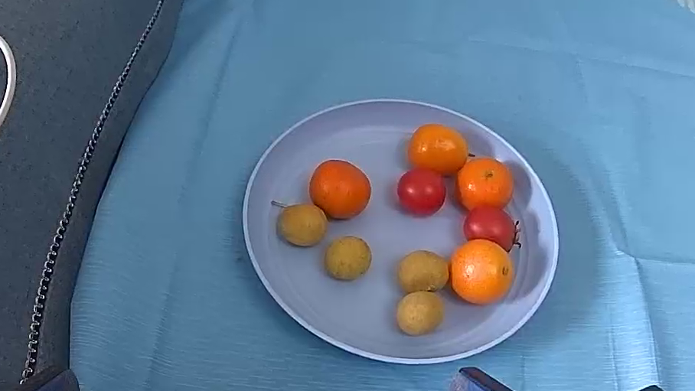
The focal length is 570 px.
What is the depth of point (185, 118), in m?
0.402
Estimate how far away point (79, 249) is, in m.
0.330
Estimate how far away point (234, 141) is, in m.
0.395
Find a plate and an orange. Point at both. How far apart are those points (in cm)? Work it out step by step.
Plate: at (350, 315), depth ≈ 31.6 cm
Orange: at (481, 270), depth ≈ 29.7 cm
Difference in the image plane ≈ 7.6 cm
Depth difference = 31.6 - 29.7 = 1.9 cm
Total distance = √(difference in the image plane² + depth difference²) = √(7.6² + 1.9²) = 7.8 cm
